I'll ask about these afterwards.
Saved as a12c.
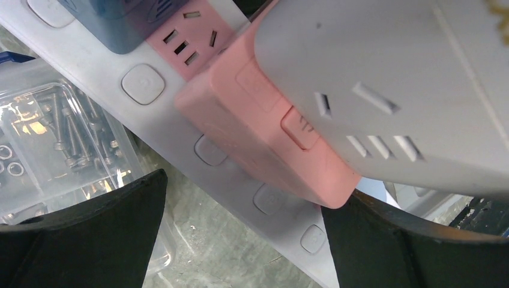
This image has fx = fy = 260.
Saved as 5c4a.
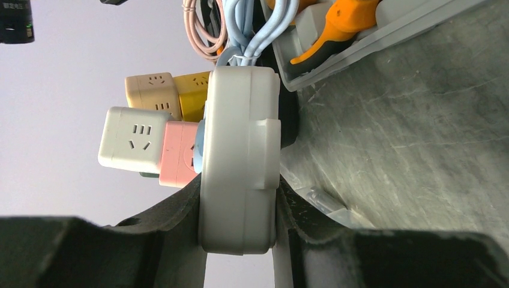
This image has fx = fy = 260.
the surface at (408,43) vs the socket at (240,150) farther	The surface at (408,43).
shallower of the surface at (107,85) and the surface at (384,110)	The surface at (384,110).
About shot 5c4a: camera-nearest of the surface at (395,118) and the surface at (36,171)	The surface at (395,118).
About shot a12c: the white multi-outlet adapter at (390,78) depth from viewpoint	4 centimetres.
